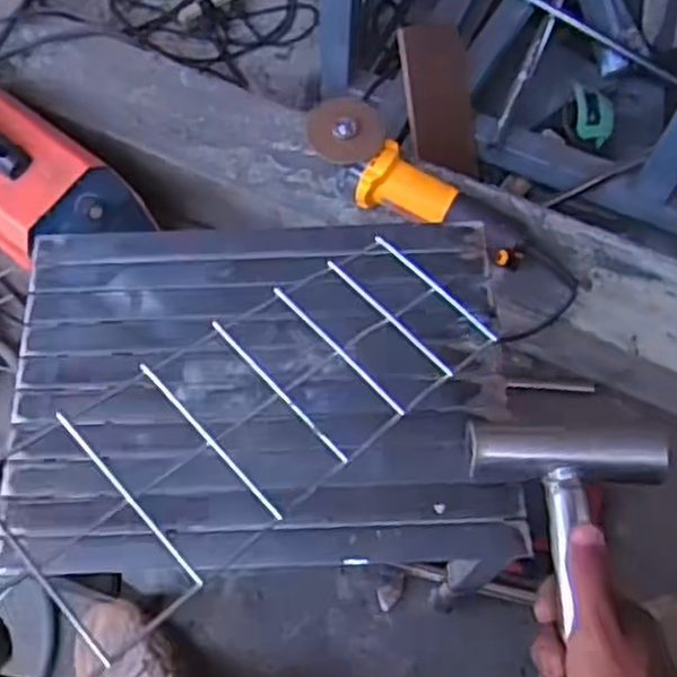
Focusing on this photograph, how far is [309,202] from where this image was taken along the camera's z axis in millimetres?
979

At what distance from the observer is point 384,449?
536 millimetres

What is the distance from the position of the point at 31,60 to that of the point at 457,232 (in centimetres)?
75.4

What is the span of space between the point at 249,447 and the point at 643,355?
21.00 inches

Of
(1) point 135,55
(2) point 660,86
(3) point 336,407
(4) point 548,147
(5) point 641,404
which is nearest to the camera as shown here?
(3) point 336,407

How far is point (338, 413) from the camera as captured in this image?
546mm

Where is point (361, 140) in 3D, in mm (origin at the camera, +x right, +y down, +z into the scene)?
(26, -226, 895)

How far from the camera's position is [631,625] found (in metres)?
0.438

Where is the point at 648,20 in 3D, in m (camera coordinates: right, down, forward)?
(0.527, -0.541, 1.347)

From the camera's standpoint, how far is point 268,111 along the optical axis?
3.384 feet

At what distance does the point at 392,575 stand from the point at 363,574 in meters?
0.033

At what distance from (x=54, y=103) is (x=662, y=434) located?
2.907 ft

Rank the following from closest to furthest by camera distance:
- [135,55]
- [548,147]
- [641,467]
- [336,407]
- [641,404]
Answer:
[641,467], [336,407], [641,404], [135,55], [548,147]

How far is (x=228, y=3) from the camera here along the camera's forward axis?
1593 mm

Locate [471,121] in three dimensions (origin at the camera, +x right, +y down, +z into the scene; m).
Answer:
(0.219, -0.356, 1.290)

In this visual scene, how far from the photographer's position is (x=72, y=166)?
0.854m

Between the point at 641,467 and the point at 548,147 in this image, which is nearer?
the point at 641,467

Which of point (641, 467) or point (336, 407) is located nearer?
point (641, 467)

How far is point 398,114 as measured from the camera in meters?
1.241

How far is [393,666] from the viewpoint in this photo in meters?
0.847

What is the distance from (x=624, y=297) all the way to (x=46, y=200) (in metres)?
0.663

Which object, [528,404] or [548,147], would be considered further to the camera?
[548,147]

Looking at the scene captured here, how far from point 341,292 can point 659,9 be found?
1066mm
